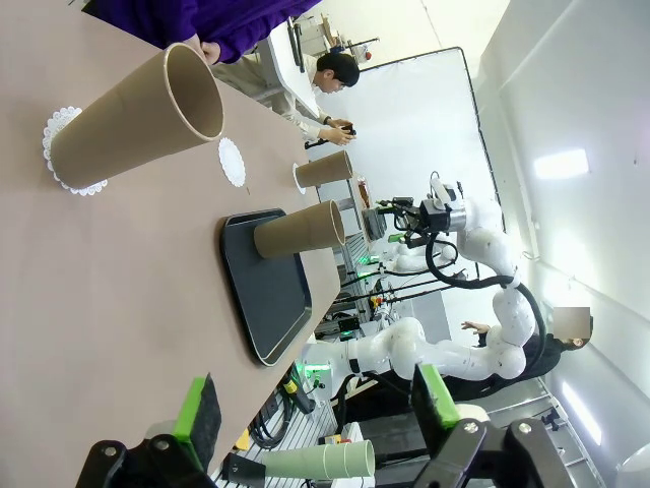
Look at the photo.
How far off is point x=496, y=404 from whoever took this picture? 3426 mm from the camera.
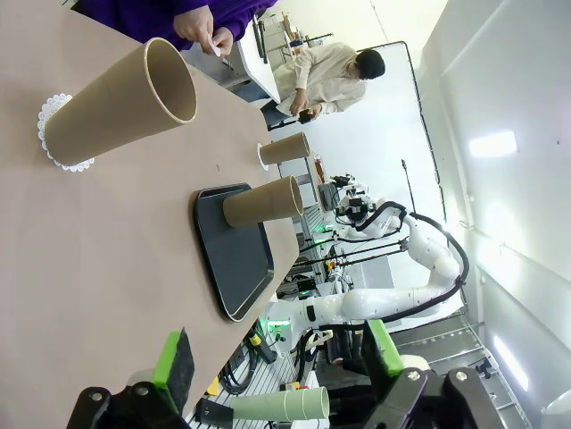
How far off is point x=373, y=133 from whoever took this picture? 3307 mm from the camera.
